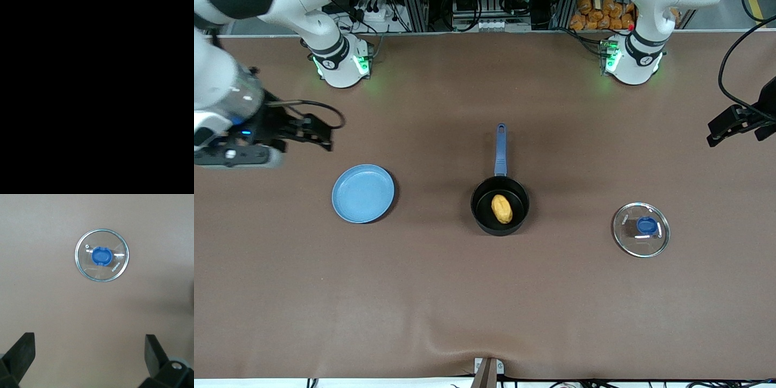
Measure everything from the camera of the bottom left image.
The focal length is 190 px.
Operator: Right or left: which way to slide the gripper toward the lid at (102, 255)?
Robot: Right
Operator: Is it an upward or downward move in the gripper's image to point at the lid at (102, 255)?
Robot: Up
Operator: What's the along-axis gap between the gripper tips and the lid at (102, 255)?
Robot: Around 39.9 cm
